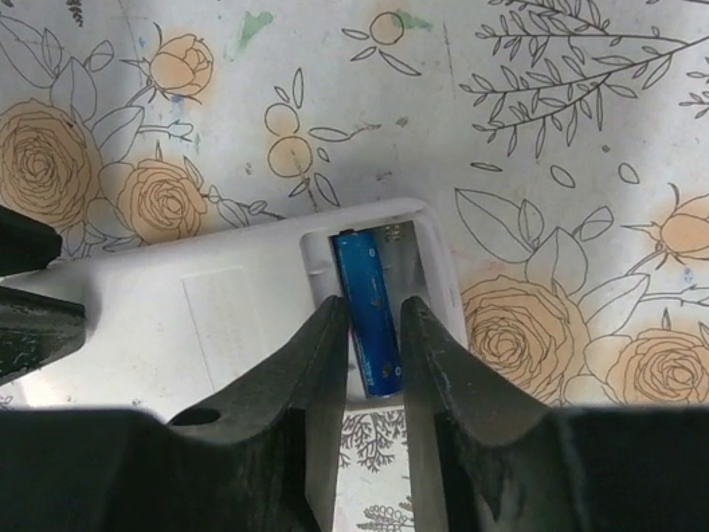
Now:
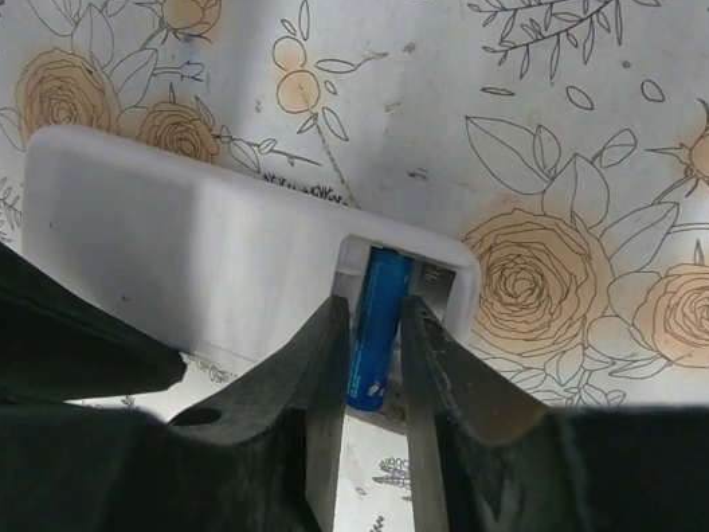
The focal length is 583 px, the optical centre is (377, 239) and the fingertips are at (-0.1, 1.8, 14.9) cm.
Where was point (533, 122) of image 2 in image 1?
[519, 197]
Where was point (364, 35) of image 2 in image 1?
[358, 107]
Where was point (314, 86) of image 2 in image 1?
[307, 152]
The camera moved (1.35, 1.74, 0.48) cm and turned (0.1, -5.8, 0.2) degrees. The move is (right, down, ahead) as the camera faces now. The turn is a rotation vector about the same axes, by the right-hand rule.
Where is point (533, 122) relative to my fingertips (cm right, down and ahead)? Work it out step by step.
Same point in image 1: (519, 197)
Lens distortion: small
Without the rotation = (519, 197) rotated by (-0.1, 5.8, -0.2) degrees = (583, 196)
Parallax in y = 196 - 122 = 74 px
Pixels from centre = 196 - 239 = -43 px
Depth = (focal length * move down - pixels from centre * move ahead) / parallax = (583 * 1.74 - (-43) * 0.48) / 74 = (1014.42 - (-20.64)) / 74 = 1035.06 / 74 = 14.0 cm
Right of the camera = (x - centre x) * depth / focal length = (533 - 377) * 14.0 / 583 = 3.7 cm
Down from the camera = (y - centre y) * depth / focal length = (122 - 239) * 14.0 / 583 = -2.8 cm
From the fingertips = (right, down, depth) - fingertips = (3.7, -2.8, 14.0) - (-0.1, 1.8, 14.9) = (3.8, -4.6, -0.9) cm
Would the fingertips close on that exact spot? no
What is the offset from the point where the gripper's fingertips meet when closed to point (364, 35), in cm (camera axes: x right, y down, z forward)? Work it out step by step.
Same point in image 1: (358, 107)
Lens distortion: small
Without the rotation = (358, 107) rotated by (-0.1, 5.8, -0.2) degrees = (417, 108)
Parallax in y = 108 - 35 = 73 px
Pixels from centre = 108 - 239 = -131 px
Depth = (focal length * move down - pixels from centre * move ahead) / parallax = (583 * 1.74 - (-131) * 0.48) / 73 = (1014.42 - (-62.88)) / 73 = 1077.3 / 73 = 14.8 cm
Right of the camera = (x - centre x) * depth / focal length = (364 - 377) * 14.8 / 583 = -0.3 cm
Down from the camera = (y - centre y) * depth / focal length = (35 - 239) * 14.8 / 583 = -5.2 cm
From the fingertips = (right, down, depth) - fingertips = (-0.3, -5.2, 14.8) - (-0.1, 1.8, 14.9) = (-0.2, -7.0, -0.1) cm
Would the fingertips close on that exact spot? no
